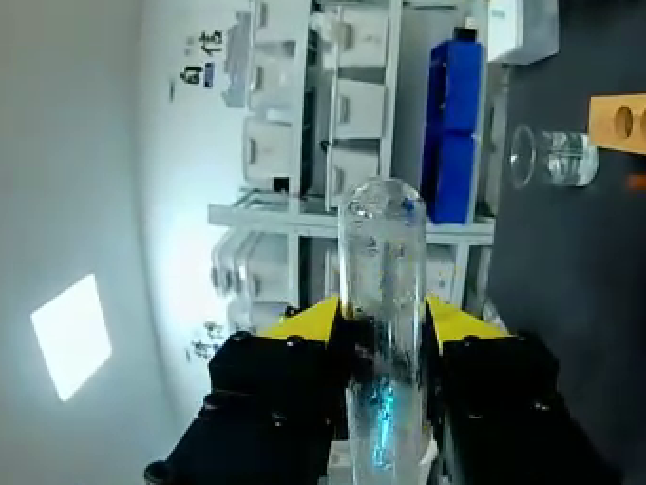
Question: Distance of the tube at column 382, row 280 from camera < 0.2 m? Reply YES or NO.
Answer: YES.

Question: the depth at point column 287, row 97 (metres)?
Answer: 1.801 m.

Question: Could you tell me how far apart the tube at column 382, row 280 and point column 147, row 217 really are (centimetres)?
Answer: 287.3 cm.

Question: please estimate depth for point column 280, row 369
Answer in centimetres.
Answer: 10.8 cm.

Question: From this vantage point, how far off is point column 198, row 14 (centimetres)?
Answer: 216.7 cm.

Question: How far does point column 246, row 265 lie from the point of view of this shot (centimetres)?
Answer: 205.0 cm.

